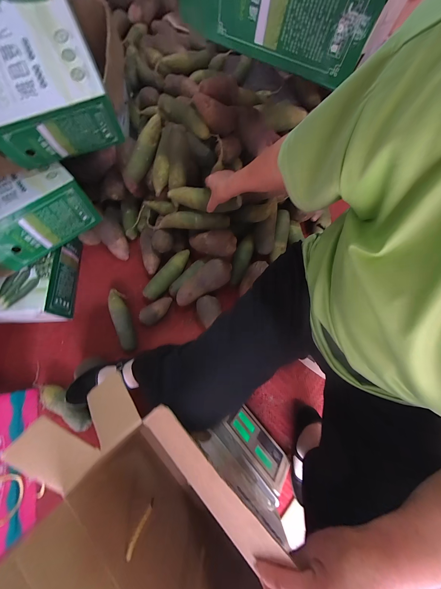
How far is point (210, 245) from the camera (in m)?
0.628
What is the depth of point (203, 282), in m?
0.646
